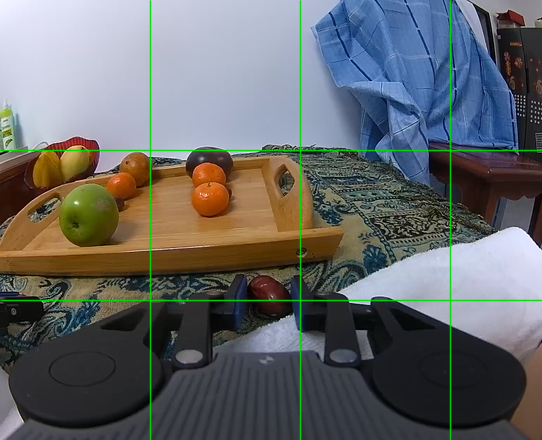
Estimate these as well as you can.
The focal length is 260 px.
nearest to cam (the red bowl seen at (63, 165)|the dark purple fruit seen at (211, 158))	The dark purple fruit
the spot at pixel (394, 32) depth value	541 mm
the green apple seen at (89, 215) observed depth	185 mm
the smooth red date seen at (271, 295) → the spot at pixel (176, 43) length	775 mm
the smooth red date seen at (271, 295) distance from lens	132 mm
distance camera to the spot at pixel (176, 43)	606 mm
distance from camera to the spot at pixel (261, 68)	675 mm
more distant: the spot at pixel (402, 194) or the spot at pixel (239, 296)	The spot at pixel (402, 194)
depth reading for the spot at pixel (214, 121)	717 mm
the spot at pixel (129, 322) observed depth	74 mm
